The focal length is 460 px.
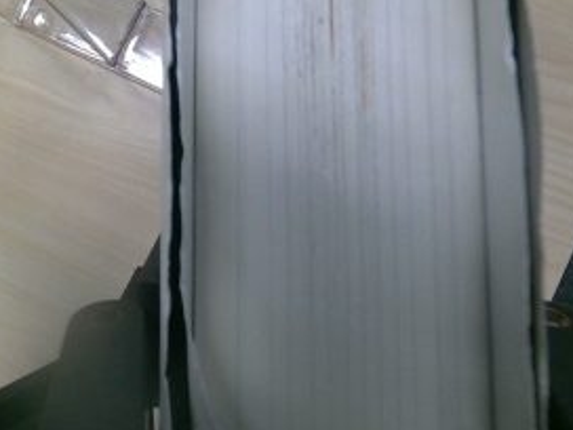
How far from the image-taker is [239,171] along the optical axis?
0.210ft

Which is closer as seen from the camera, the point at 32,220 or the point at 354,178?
the point at 354,178

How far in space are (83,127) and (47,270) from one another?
95mm

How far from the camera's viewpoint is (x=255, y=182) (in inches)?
2.52

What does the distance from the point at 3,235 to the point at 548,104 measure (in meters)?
0.354

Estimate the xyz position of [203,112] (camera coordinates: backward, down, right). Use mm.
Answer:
(-64, -15, -12)

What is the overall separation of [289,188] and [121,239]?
24.7cm

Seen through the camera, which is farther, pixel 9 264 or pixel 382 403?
pixel 9 264

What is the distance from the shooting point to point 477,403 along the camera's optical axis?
6.2 centimetres

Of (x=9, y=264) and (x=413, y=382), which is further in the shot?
(x=9, y=264)

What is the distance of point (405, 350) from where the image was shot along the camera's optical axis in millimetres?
63

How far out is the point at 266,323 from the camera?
0.063 meters

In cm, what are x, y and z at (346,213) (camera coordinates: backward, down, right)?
(-6.4, 0.0, 0.8)

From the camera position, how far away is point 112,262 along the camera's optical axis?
11.26 inches

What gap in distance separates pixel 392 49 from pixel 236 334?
45 mm

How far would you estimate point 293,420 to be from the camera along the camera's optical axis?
6.3 cm

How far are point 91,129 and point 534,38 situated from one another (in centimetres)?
28.1

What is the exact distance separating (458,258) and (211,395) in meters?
0.039

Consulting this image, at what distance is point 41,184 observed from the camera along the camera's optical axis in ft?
0.938

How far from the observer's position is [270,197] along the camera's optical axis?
64 mm

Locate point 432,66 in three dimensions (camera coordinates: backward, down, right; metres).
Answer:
(-0.064, -0.021, 0.020)
